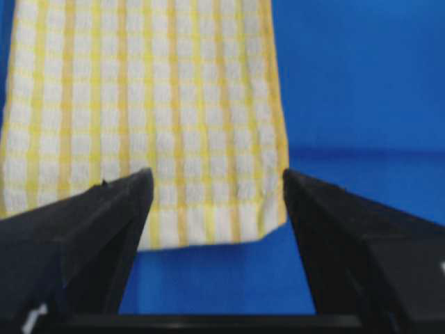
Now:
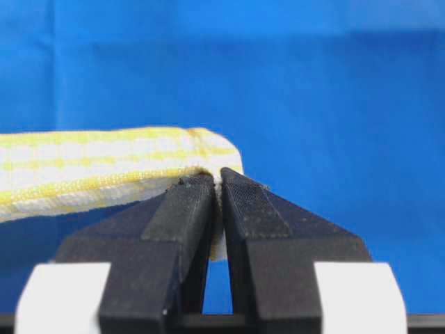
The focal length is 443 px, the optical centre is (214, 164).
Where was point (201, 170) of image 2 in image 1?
moved
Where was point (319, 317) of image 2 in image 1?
on the gripper
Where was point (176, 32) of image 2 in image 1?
out of view
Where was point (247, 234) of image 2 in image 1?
on the gripper
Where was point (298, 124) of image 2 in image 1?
out of view
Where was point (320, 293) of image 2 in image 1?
on the gripper
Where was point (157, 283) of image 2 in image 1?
on the gripper
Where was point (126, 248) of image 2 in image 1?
on the gripper
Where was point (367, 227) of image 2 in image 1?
out of view
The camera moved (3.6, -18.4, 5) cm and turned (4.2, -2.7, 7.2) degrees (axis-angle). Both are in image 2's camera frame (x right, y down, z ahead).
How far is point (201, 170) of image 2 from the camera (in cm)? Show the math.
In image 1: it moved, so can't triangulate
Estimated depth ≈ 15.4 cm
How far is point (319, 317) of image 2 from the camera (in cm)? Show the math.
In image 1: it moves with the camera, so can't triangulate
Estimated depth ≈ 7.1 cm
